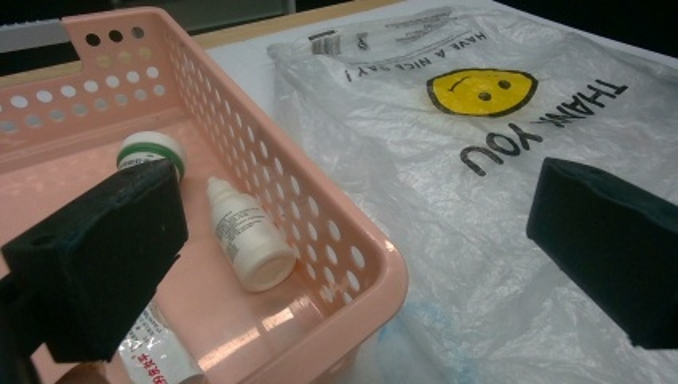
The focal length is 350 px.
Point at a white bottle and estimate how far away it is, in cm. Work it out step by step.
Pixel: (255, 247)
Edge pixels: (221, 243), (267, 218)
Size in the image = √((267 - 221)² + (243 - 218)²) = 52 px
Actual size ≈ 2.7 cm
Distance = focal length · actual size / size in the image = 350 · 2.7 / 52 = 18.2 cm
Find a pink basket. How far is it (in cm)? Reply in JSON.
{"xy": [283, 335], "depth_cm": 17.2}
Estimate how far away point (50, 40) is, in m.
0.24
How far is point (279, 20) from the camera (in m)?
0.51
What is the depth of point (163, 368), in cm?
14.2
